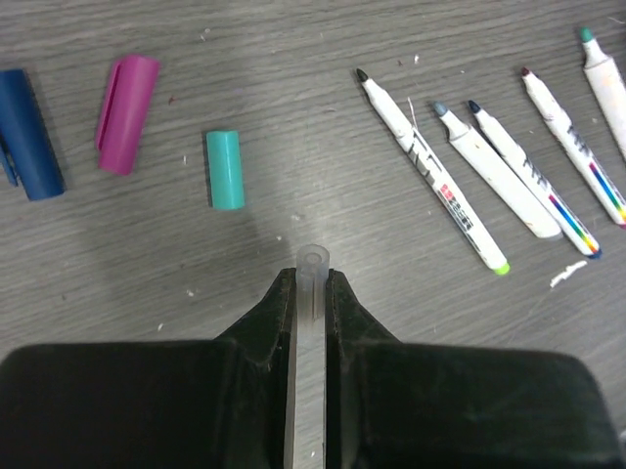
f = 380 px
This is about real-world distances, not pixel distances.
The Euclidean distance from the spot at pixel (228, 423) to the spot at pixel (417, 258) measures 16.5 cm.
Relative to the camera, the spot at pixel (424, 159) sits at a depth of 17.8 cm.
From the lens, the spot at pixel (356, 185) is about 17.7 cm away.
